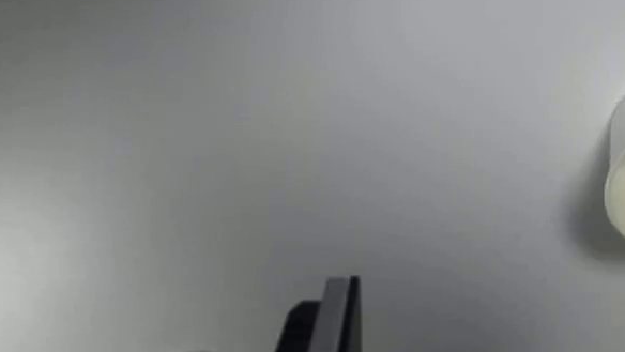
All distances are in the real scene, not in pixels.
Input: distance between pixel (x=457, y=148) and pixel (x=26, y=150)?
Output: 30.5 cm
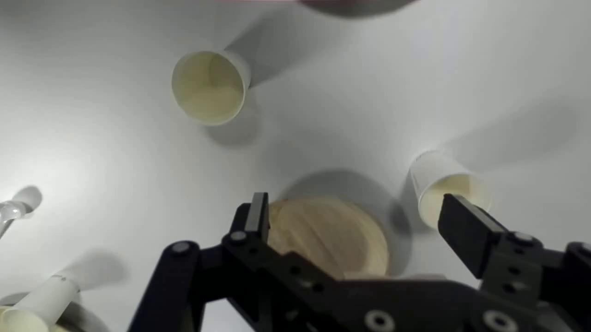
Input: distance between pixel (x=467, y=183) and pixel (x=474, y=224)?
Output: 29.8 cm
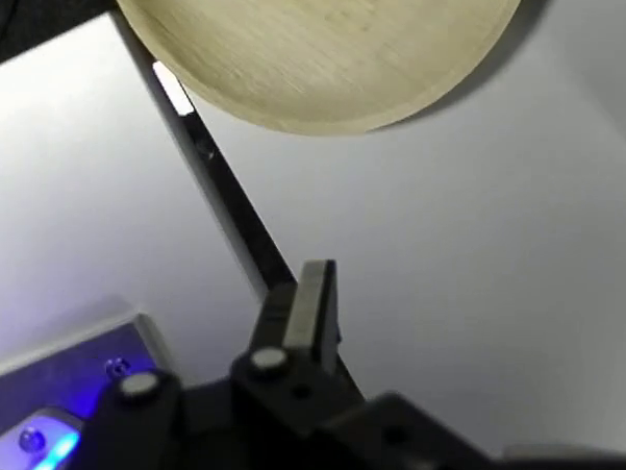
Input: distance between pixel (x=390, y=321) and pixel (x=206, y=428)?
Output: 37.2 cm
